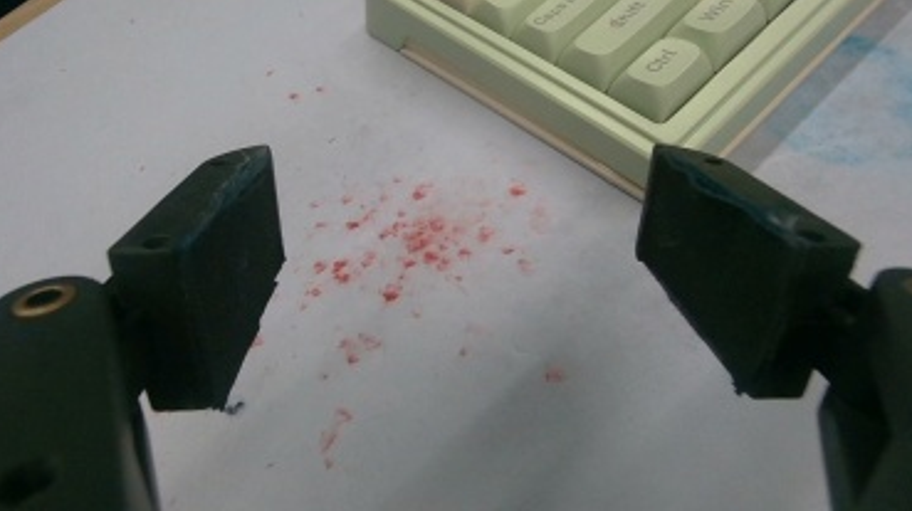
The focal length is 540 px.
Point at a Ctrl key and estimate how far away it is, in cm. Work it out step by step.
Location: (663, 77)
Endpoints: (633, 109), (696, 46)
Span in the image = sqrt((696 - 633)**2 + (109 - 46)**2) = 89 px
Real span ~ 2.3 cm
Distance from the camera = focal length * real span / span in the image = 540 * 2.3 / 89 = 14.0 cm
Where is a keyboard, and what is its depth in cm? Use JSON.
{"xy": [631, 30], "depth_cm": 14.9}
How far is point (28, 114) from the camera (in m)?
0.278
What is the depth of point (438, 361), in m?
0.145
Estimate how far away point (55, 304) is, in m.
0.070
